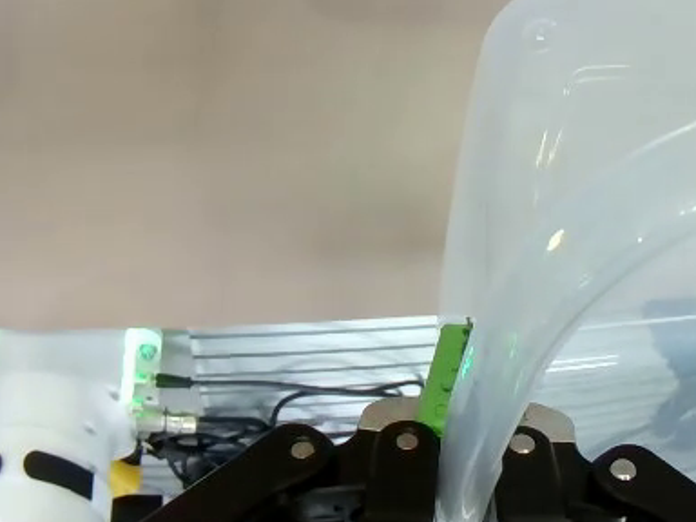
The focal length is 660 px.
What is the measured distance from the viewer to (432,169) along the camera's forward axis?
347 mm

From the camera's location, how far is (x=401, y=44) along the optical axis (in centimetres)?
29.5

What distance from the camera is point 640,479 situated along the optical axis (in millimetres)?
98

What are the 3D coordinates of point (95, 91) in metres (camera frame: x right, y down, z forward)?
(-0.123, -0.078, 0.294)

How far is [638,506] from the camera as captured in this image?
92mm

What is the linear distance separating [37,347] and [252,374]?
232mm

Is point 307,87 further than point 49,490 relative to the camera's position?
No

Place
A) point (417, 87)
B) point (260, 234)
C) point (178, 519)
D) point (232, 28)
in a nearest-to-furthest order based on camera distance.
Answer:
point (178, 519), point (232, 28), point (417, 87), point (260, 234)

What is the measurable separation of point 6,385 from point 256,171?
0.32 m

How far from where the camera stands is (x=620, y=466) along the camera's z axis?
101 millimetres

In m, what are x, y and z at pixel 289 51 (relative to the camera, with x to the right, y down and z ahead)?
(-0.029, -0.096, 0.292)

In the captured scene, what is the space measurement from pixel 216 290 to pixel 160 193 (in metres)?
0.08

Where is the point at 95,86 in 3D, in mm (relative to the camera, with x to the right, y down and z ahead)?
(-123, -81, 292)

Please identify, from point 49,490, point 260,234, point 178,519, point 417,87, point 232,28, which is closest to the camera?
point 178,519

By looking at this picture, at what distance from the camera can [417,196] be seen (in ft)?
1.18

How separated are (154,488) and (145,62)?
24.05 inches

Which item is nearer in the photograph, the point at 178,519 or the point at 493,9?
the point at 178,519

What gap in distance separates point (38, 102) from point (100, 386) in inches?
11.50

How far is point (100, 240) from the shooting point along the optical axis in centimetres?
35.4

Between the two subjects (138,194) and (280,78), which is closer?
(280,78)

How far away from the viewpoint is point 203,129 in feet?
1.03

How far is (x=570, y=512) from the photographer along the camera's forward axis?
0.10 metres

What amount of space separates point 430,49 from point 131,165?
161 mm
